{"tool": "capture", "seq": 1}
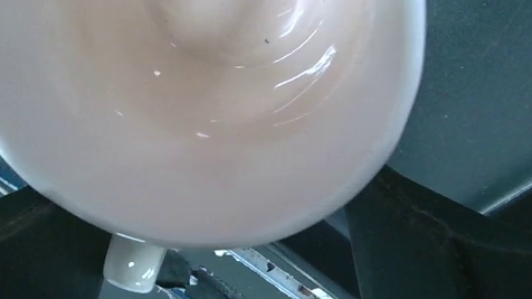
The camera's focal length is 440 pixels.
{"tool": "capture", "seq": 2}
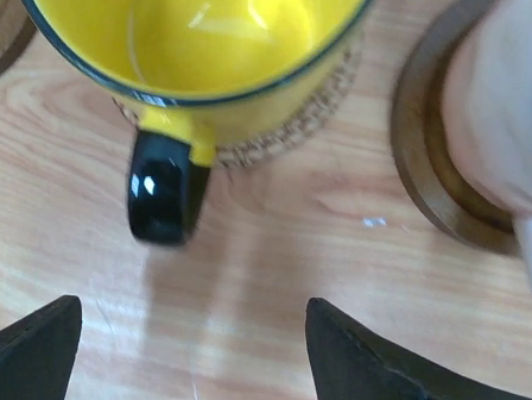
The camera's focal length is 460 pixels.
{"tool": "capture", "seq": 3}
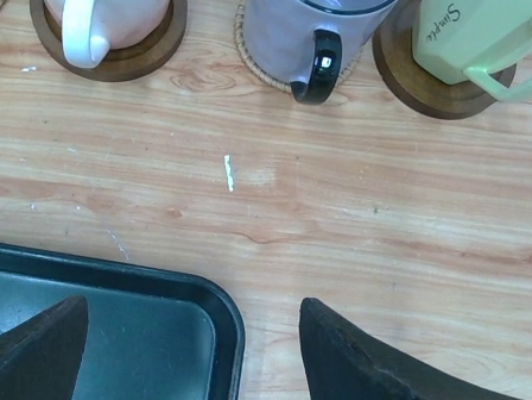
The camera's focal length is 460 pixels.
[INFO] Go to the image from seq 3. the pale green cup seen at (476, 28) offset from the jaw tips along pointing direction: 0.197 metres.
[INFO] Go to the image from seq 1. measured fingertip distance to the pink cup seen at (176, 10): 0.051 metres.
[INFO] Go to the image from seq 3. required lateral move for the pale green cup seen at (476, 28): Right.
